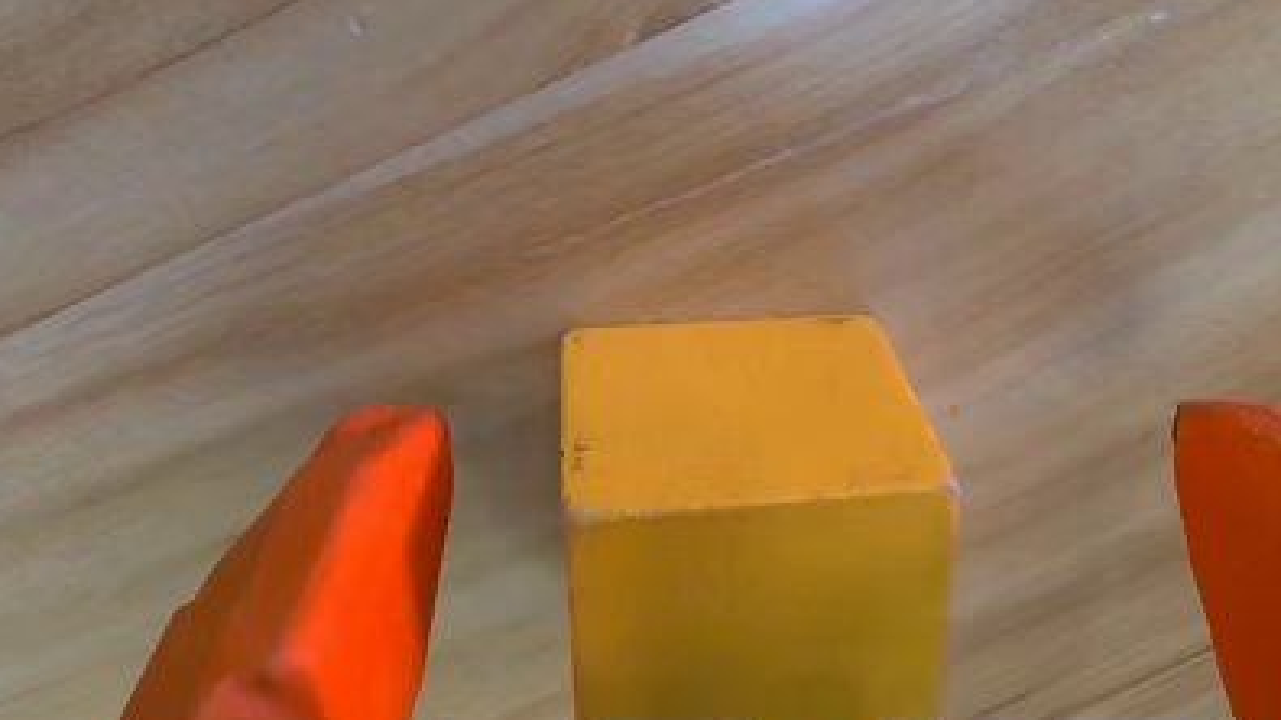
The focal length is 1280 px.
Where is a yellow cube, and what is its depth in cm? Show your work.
Pixel: (754, 465)
Edges: (569, 551), (951, 532)
Size in the image = √((951 − 569)² + (551 − 532)²) = 382 px
Physical size ≈ 3.6 cm
Depth = focal length × physical size / size in the image = 1280 × 3.6 / 382 = 12.1 cm
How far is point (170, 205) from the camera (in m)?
0.14
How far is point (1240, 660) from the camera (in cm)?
13.3
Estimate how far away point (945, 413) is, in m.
0.17
